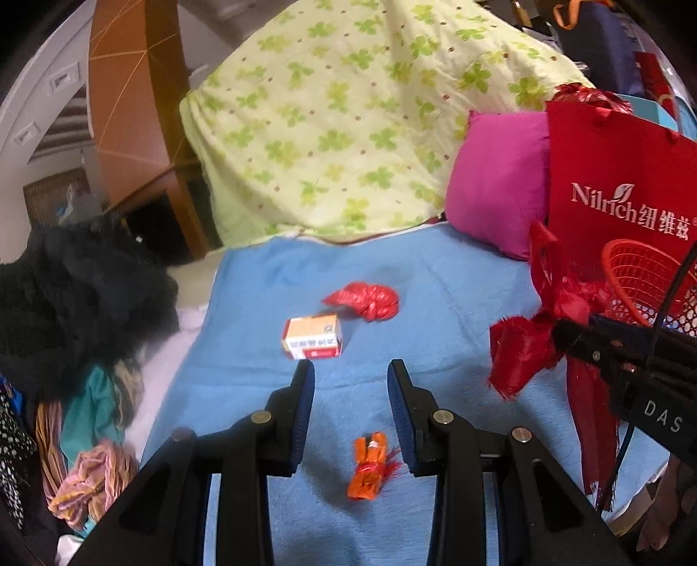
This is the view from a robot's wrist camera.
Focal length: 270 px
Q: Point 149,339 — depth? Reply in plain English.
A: Approximately 54 cm.
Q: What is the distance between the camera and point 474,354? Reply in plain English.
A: About 32 cm from the camera.
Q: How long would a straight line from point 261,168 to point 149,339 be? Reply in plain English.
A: About 69 cm.
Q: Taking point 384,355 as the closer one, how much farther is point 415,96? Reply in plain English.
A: My estimate is 35 cm.
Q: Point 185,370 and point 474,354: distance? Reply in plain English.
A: I get 50 cm.
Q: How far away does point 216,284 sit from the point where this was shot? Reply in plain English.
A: Roughly 65 cm.
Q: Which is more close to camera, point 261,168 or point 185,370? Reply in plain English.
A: Looks like point 185,370.
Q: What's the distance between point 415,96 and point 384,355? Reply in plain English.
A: Just about 89 cm.
